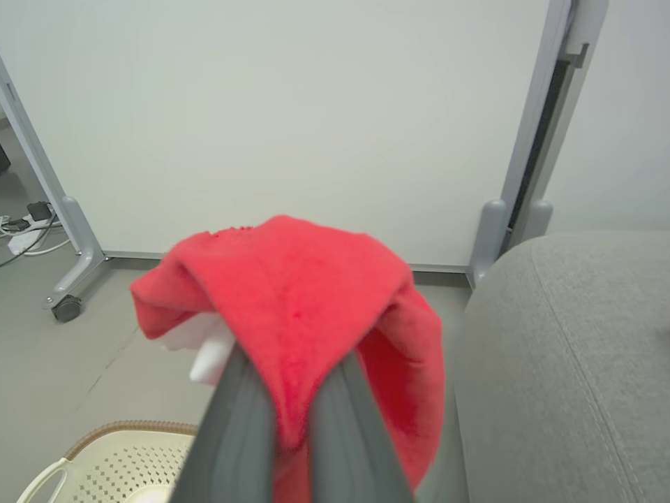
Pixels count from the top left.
### Estimate, in the real 3D scene, the distance from pixel (514, 413) to pixel (252, 144).
57 centimetres

### Checking: how far is pixel (252, 144) from my camera right now?
63 centimetres

### I'd like to know the distance between pixel (593, 245) and pixel (124, 192).
83 centimetres

### Find the depth of pixel (593, 245).
37 centimetres

